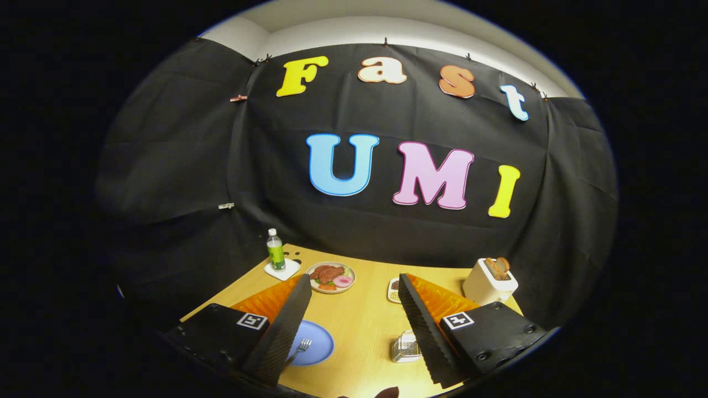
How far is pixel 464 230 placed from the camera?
2.570ft

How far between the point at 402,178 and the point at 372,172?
0.448 ft

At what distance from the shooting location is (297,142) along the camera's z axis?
0.82m

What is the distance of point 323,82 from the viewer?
0.71 metres

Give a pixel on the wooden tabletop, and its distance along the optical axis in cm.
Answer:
(359, 325), 43.0 cm

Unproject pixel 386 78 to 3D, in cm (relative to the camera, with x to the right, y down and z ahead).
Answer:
(14.2, -71.4, 66.2)

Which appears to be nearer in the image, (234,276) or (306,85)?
(306,85)

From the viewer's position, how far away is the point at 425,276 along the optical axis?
27.05 inches

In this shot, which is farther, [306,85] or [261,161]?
[261,161]

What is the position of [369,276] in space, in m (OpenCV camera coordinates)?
(0.050, 0.337, 0.712)

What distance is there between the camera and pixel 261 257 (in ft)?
3.37

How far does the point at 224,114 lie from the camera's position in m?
0.71

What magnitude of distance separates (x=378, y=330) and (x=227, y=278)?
0.99 m

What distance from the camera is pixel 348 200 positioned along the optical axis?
851 millimetres

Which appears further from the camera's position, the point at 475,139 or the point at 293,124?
the point at 293,124

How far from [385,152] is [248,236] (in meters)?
0.99

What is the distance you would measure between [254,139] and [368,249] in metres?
0.95

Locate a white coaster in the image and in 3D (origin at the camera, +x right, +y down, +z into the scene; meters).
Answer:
(281, 269), at (-0.324, 0.308, 0.682)

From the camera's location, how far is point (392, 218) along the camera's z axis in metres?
0.83
